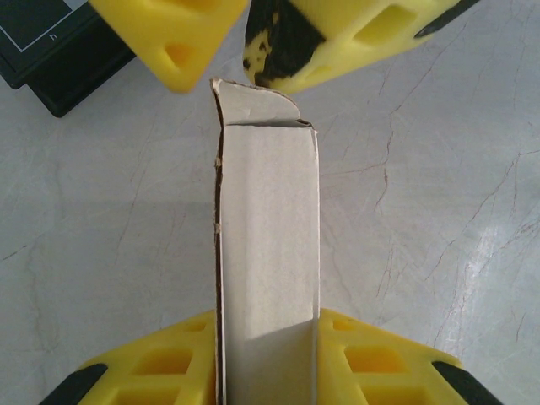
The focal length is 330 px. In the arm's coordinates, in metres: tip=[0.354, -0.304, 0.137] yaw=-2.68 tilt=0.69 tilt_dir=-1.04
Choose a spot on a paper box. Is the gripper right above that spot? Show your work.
Paper box: at (267, 162)
Going straight down, the gripper lands at: (268, 328)
Offset right in the image ≈ 0.002 m
Offset up in the image ≈ 0.039 m
Image right, in the arm's axes = (cos(yaw), sin(yaw)) = (cos(-2.68), sin(-2.68)) = (-0.895, -0.445)
Image up, in the arm's axes = (-sin(yaw), cos(yaw)) = (0.445, -0.895)
Move = offset right * image right + offset up * image up = 0.002 * (-0.895, -0.445) + 0.039 * (0.445, -0.895) = (0.016, -0.036) m
New position = tip + move = (0.354, -0.304) + (0.016, -0.036) = (0.370, -0.340) m
Distance to move = sqrt(0.016^2 + (-0.036)^2) = 0.039 m
Lined up (within 0.02 m)? 0.039 >= 0.02, so no
